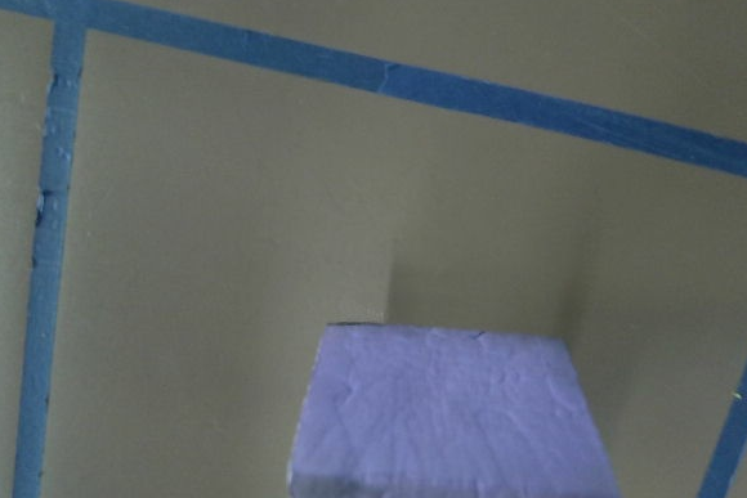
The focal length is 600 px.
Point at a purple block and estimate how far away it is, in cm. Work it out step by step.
Location: (453, 488)
Edge pixels: (290, 467), (609, 467)
Size in the image = 609 - 290 = 319 px
Physical size: about 6.7 cm
Depth = focal length * physical size / size in the image = 600 * 6.7 / 319 = 12.6 cm
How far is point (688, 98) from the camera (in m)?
0.180
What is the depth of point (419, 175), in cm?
18.8
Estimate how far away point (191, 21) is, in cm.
18.0
